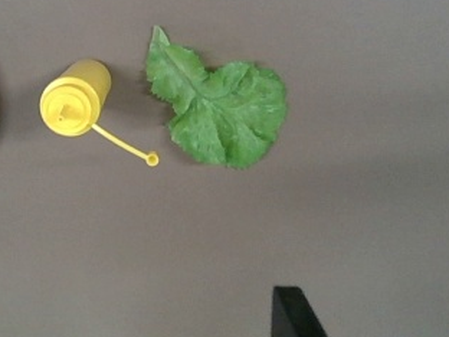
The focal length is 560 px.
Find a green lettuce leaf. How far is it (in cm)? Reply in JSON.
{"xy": [230, 108], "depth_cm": 56.3}
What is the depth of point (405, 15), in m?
0.56
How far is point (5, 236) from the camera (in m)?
0.61
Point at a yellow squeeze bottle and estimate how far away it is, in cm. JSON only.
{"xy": [75, 97], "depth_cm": 42.5}
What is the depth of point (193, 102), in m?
0.56
